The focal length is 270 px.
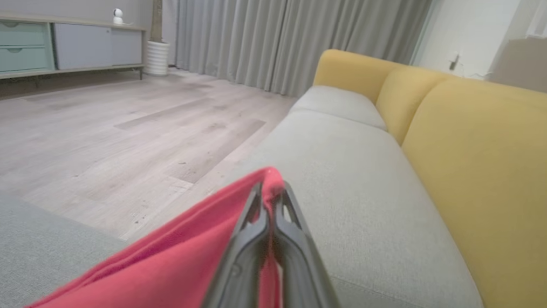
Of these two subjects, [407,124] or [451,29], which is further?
[451,29]

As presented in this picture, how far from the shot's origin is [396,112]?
5.057 ft

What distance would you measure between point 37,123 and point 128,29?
137.0 centimetres

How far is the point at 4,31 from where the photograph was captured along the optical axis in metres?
1.513

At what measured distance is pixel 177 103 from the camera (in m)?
2.277

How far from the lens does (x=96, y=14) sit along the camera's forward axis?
2414 mm

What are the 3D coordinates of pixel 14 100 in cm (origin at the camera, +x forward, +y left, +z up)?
(165.4, 168.5, 35.1)

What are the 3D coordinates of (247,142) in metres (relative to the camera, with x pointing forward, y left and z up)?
(1.778, 0.175, 0.078)

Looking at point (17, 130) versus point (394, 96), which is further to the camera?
point (394, 96)

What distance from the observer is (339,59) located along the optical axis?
2503 mm

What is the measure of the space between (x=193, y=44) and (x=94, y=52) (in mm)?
1725

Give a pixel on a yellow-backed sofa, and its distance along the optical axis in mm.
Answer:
[490, 168], 595 mm

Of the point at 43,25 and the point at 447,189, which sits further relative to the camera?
the point at 43,25

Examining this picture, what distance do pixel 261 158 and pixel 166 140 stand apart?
1.018 m

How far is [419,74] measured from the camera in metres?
1.518

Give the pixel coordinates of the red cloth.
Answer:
(166, 277)

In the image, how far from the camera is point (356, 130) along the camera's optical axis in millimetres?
1169

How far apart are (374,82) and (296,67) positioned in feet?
4.236

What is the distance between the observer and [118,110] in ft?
6.074
